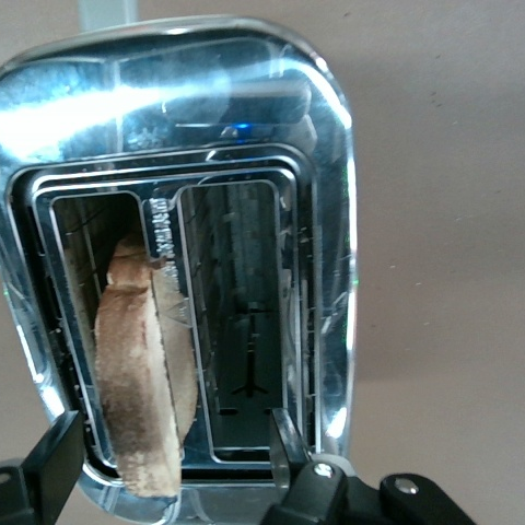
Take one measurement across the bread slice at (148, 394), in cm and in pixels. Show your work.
Physical size ≈ 11.0 cm
Edge pixels: (128, 235), (161, 497)
Apparent size = √((161 − 128)² + (497 − 235)²) = 264 px
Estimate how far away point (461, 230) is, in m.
0.335
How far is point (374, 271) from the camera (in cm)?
35.7
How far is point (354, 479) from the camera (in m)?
0.114
